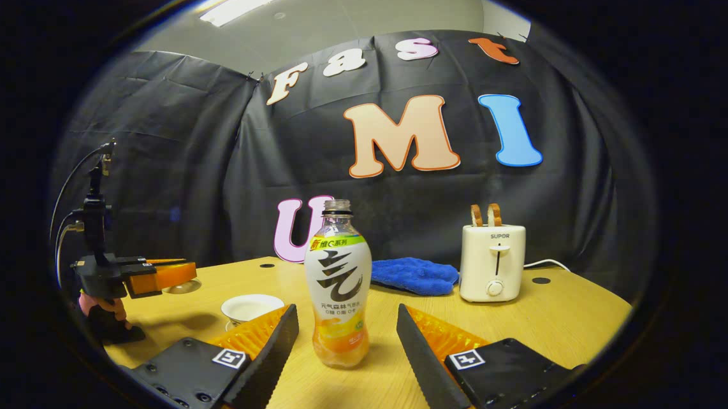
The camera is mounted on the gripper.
How far should the jaws open to grab the bottle? Roughly is fine. Say it as you would aloud.
Two inches.
The blue cloth and the bottle: which of them is farther from the lens?
The blue cloth.
